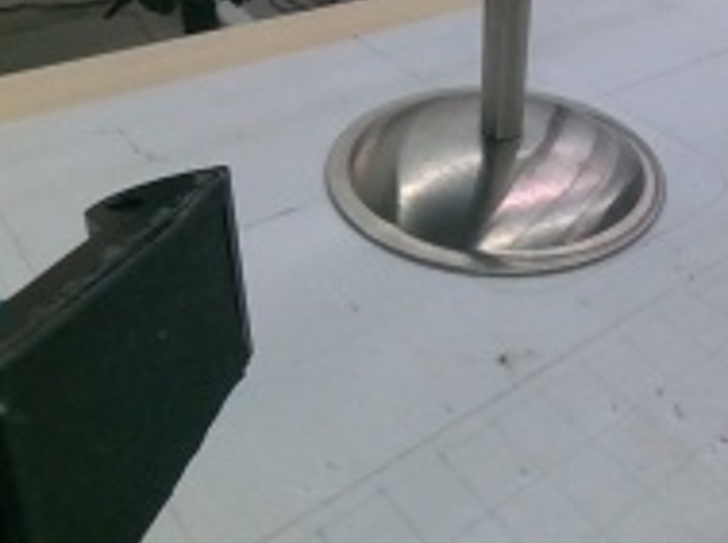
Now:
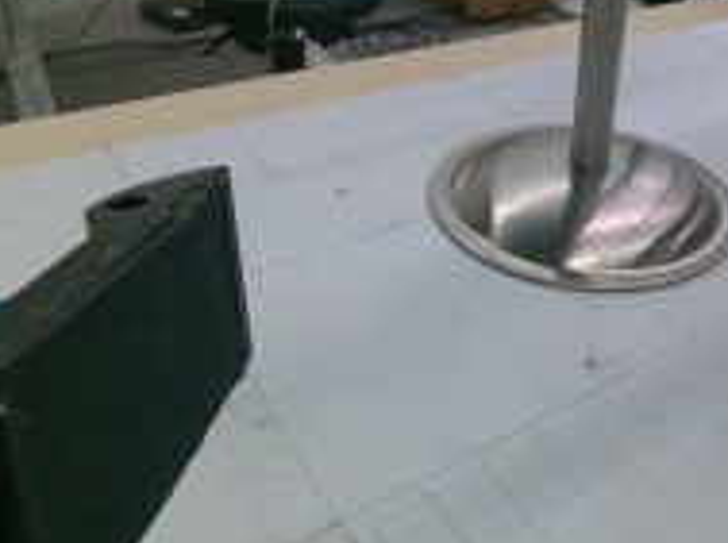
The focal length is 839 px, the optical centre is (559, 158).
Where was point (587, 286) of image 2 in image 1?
[500, 271]
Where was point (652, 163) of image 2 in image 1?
[573, 127]
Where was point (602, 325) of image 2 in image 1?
[517, 314]
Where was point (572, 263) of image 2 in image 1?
[484, 246]
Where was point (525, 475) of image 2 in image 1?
[428, 498]
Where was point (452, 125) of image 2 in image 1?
[354, 92]
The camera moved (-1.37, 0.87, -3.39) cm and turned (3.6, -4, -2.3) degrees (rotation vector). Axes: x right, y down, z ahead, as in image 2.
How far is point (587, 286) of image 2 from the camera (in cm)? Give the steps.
In image 1: (500, 271)
Lens distortion: small
With the camera's turn undone = (500, 271) rotated by (-3.6, 4, 2.3) degrees = (553, 324)
Shift in y = 324 - 286 = 38 px
Pixels from centre = 324 - 158 = 166 px
Depth = (focal length * move down - pixels from centre * move ahead) / shift = (839 * 0.87 - 166 * (-3.39)) / 38 = (729.93 - (-562.74)) / 38 = 1292.67 / 38 = 34.0 cm
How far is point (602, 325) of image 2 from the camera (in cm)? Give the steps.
In image 1: (517, 314)
Lens distortion: small
With the camera's turn undone = (517, 314) rotated by (-3.6, 4, 2.3) degrees = (568, 368)
Shift in y = 368 - 325 = 43 px
Pixels from centre = 368 - 158 = 210 px
Depth = (focal length * move down - pixels from centre * move ahead) / shift = (839 * 0.87 - 210 * (-3.39)) / 43 = (729.93 - (-711.9)) / 43 = 1441.83 / 43 = 33.5 cm
